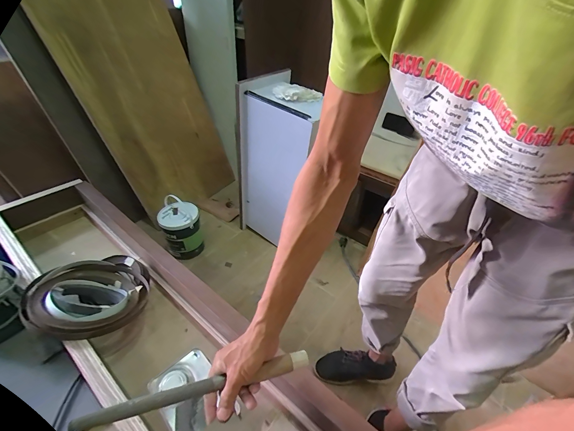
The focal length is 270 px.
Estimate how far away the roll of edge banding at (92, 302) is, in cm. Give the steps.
Edge pixels: (18, 310), (150, 289)
Physical span ≈ 36.5 cm
Span in pixels = √((150 − 18)² + (310 − 289)²) = 134 px
Depth = focal length × physical span ÷ span in pixels = 270 × 36.5 ÷ 134 = 73.5 cm
